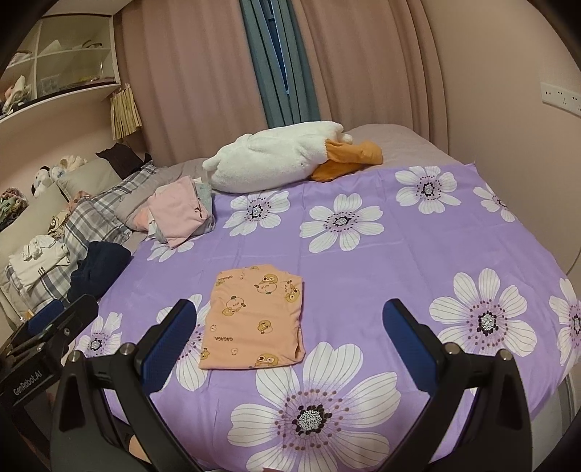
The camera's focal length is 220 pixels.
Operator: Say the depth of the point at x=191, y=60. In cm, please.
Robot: 109.3 cm
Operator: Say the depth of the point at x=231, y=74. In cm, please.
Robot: 117.0 cm
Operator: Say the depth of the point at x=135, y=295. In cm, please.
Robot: 53.4 cm
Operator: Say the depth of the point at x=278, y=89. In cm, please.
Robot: 121.0 cm
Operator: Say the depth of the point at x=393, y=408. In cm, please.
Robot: 21.2 cm
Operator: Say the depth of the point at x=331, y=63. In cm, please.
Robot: 106.9 cm
